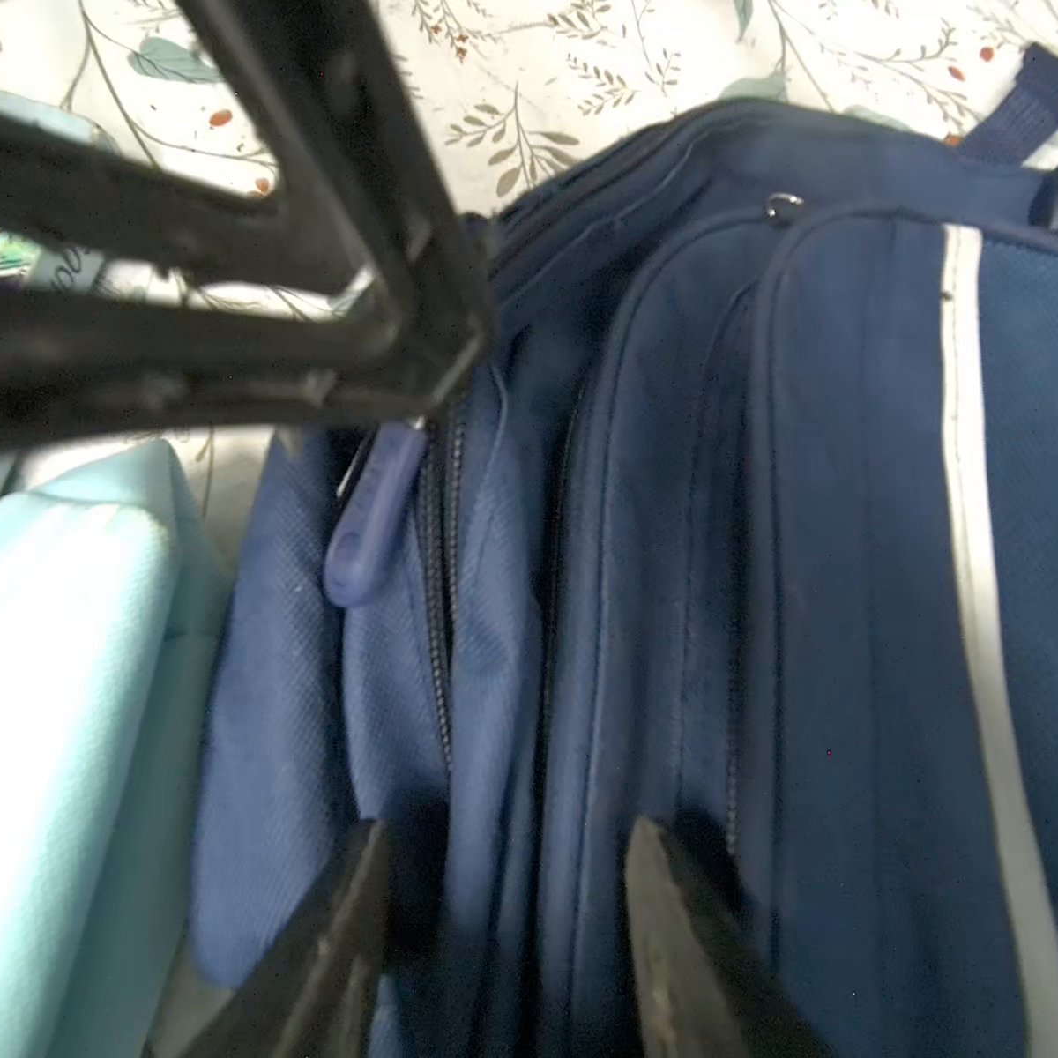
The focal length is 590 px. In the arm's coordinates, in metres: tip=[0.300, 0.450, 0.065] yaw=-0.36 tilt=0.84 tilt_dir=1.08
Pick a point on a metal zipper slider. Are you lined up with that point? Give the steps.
Metal zipper slider: at (363, 538)
Going straight down, the gripper lands at: (508, 853)
Gap right in the picture ~ -0.025 m
Gap up in the picture ~ 0.045 m
Picture right, in the arm's axes = (cos(yaw), sin(yaw)) = (cos(-0.36), sin(-0.36)) = (0.936, -0.352)
Picture up, in the arm's axes = (-sin(yaw), cos(yaw)) = (0.352, 0.936)
Move = gap right * picture right + gap up * picture up = -0.025 * (0.936, -0.352) + 0.045 * (0.352, 0.936) = (-0.008, 0.051) m
Target = tip + move = (0.300, 0.450) + (-0.008, 0.051) = (0.292, 0.501) m
Length of the move = sqrt((-0.008)**2 + 0.051**2) = 0.052 m
Lined up (within 0.02 m)? 0.052 >= 0.02, so no
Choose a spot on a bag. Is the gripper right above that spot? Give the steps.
Bag: at (887, 553)
Going straight down, the gripper lands at: (508, 853)
Gap right in the picture ~ 0.078 m
Gap up in the picture ~ 0.049 m
Picture right, in the arm's axes = (cos(yaw), sin(yaw)) = (cos(-0.36), sin(-0.36)) = (0.936, -0.352)
Picture up, in the arm's axes = (-sin(yaw), cos(yaw)) = (0.352, 0.936)
Move = gap right * picture right + gap up * picture up = 0.078 * (0.936, -0.352) + 0.049 * (0.352, 0.936) = (0.090, 0.018) m
Target = tip + move = (0.300, 0.450) + (0.090, 0.018) = (0.390, 0.468) m
Length of the move = sqrt(0.090**2 + 0.018**2) = 0.092 m
Lined up (within 0.02 m)? 0.092 >= 0.02, so no
